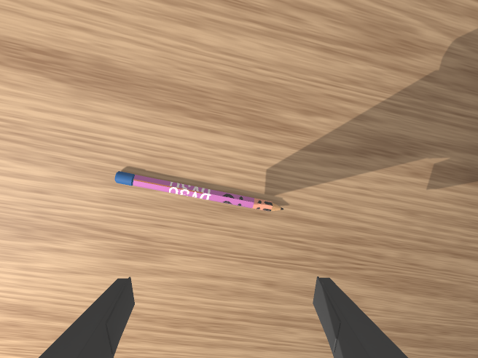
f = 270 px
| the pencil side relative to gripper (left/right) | Left. |
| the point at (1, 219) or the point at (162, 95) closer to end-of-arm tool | The point at (162, 95). |
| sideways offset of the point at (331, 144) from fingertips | Right: 7.0 cm. |
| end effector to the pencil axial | 6.1 cm. |
